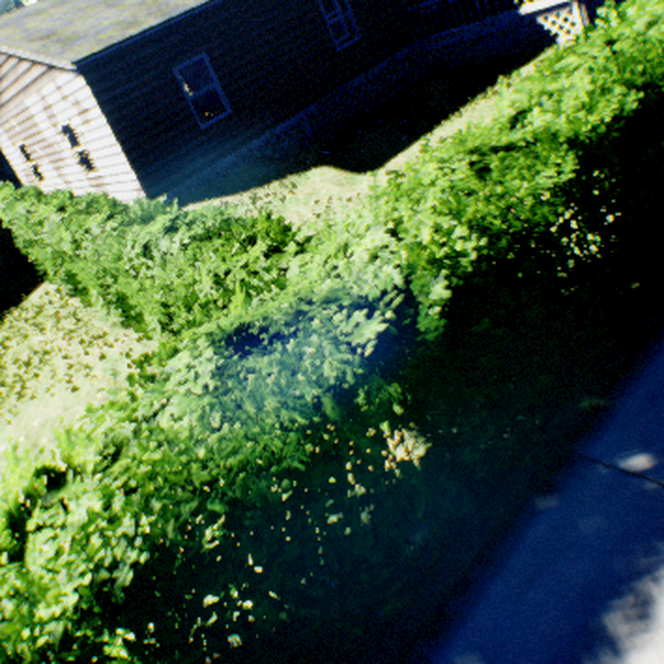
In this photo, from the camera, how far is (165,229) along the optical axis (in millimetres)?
8131

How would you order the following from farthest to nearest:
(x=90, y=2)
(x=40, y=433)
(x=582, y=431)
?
(x=90, y=2), (x=40, y=433), (x=582, y=431)

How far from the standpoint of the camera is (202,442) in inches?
131

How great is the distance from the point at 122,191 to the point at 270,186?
3.87 meters

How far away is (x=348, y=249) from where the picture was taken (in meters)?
4.36

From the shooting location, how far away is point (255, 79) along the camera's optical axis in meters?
14.5

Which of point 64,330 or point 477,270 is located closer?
point 477,270

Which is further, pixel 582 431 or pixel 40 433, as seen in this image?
pixel 40 433

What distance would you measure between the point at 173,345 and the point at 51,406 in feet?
18.5

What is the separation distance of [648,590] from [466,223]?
235 centimetres

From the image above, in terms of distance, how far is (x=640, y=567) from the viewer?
12.9 feet

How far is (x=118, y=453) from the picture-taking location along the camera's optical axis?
345cm

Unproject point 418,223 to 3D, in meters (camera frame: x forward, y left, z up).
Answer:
(4.51, -0.61, 0.82)

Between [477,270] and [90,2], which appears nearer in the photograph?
[477,270]

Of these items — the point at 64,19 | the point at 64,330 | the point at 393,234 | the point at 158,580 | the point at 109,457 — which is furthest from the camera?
the point at 64,19

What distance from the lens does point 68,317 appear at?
10594mm

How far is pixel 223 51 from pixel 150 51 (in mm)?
1975

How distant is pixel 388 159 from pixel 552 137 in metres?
7.80

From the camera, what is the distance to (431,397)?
4.40 m

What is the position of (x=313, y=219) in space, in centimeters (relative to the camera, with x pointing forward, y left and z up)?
(1100, 39, 212)

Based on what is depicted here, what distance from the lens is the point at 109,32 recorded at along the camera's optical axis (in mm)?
11389

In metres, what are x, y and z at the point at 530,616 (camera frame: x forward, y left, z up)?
(3.90, -1.09, -1.60)

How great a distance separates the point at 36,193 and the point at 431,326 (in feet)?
38.5
